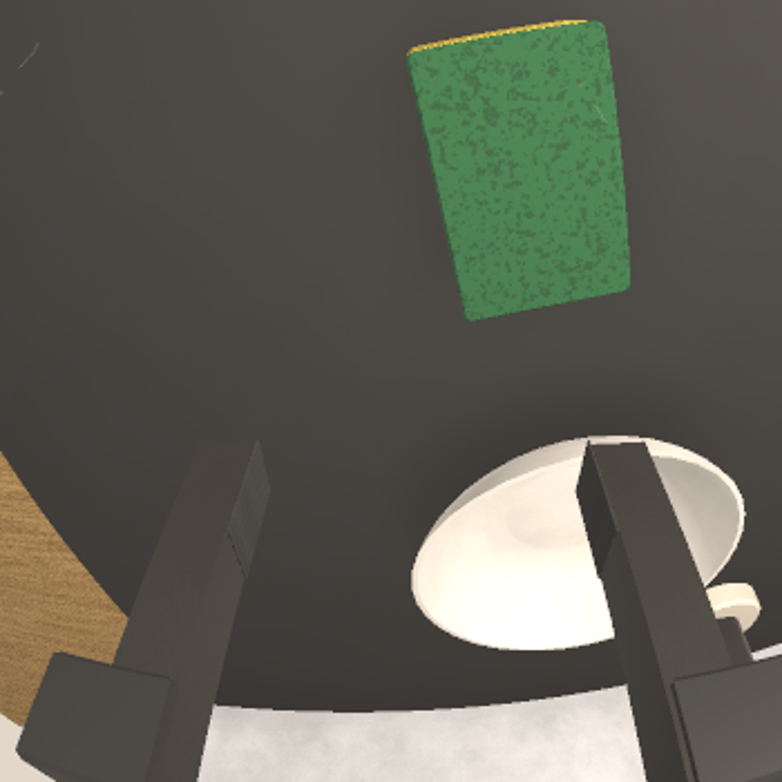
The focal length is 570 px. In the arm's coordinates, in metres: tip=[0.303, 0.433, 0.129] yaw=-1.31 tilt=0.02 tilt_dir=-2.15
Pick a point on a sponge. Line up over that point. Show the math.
Sponge: pixel (526, 164)
Spot straight below the gripper: (419, 251)
Error right in the image ≈ 0.035 m
Error up in the image ≈ 0.047 m
Image right, in the arm's axes = (cos(yaw), sin(yaw)) = (cos(-1.31), sin(-1.31)) = (0.258, -0.966)
Image up, in the arm's axes = (-sin(yaw), cos(yaw)) = (0.966, 0.258)
Move = error right × image right + error up × image up = 0.035 × (0.258, -0.966) + 0.047 × (0.966, 0.258) = (0.054, -0.022) m
Target = tip + move = (0.303, 0.433) + (0.054, -0.022) = (0.357, 0.411) m
Length of the move = √(0.054² + (-0.022)²) = 0.058 m
Lined up to begin with (within 0.02 m)? 0.058 ≥ 0.02, so no
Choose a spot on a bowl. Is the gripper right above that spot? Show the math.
Bowl: pixel (541, 548)
Spot straight below the gripper: (419, 251)
Error right in the image ≈ 0.075 m
Error up in the image ≈ -0.198 m
Image right, in the arm's axes = (cos(yaw), sin(yaw)) = (cos(-1.31), sin(-1.31)) = (0.258, -0.966)
Image up, in the arm's axes = (-sin(yaw), cos(yaw)) = (0.966, 0.258)
Move = error right × image right + error up × image up = 0.075 × (0.258, -0.966) + (-0.198) × (0.966, 0.258) = (-0.172, -0.124) m
Target = tip + move = (0.303, 0.433) + (-0.172, -0.124) = (0.131, 0.309) m
Length of the move = √((-0.172)² + (-0.124)²) = 0.212 m
Lined up (within 0.02 m)? 0.212 ≥ 0.02, so no
